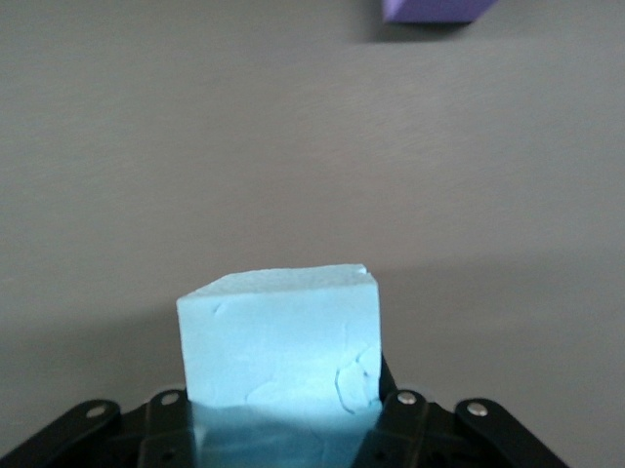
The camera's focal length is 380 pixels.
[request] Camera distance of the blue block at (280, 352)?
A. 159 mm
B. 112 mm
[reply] B
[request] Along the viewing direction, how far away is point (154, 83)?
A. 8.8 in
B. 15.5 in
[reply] A
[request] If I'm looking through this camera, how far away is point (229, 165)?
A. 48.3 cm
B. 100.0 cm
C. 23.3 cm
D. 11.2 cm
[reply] C
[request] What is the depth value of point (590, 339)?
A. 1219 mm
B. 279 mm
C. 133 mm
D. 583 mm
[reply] B
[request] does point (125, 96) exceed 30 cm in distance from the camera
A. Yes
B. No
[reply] B
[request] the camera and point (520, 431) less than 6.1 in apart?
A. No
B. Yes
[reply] B
